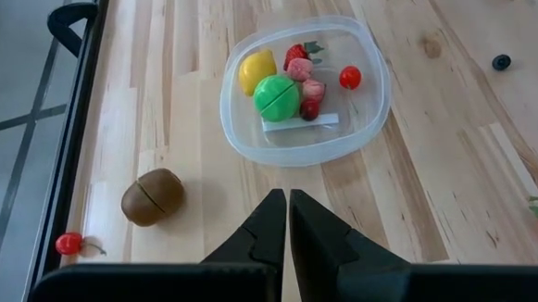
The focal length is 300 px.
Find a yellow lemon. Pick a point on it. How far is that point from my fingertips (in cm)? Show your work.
Where the fingertips would meet: pixel (292, 205), depth ≈ 11.0 cm
Yellow lemon: pixel (256, 70), depth ≈ 34.4 cm
Forward = object depth − fingertip depth = 34.4 − 11.0 = 23.4 cm
Right of the fingertips ≈ -1.9 cm
Down from the fingertips ≈ -11.3 cm
Total distance = √(forward² + right² + down²) = √(23.4² + (-1.9)² + (-11.3)²) = 26.1 cm
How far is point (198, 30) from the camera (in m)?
0.445
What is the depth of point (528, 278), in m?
0.035
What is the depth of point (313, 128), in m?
0.331
